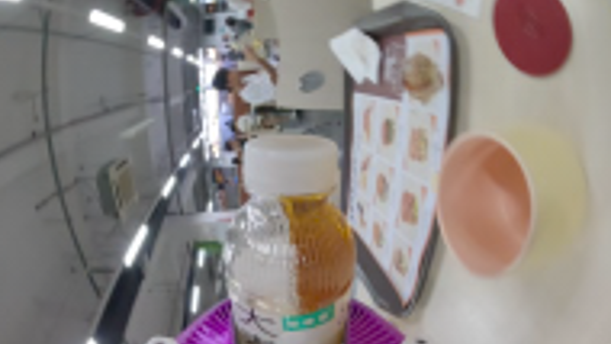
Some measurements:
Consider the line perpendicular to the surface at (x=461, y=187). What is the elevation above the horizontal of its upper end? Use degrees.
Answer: 1 deg.
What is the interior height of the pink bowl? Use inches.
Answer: 3.1 inches.
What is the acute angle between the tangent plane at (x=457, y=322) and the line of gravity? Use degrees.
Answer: 90 deg.
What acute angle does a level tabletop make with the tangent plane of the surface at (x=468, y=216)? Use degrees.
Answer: 90 deg.
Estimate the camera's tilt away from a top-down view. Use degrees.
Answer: 77 deg.
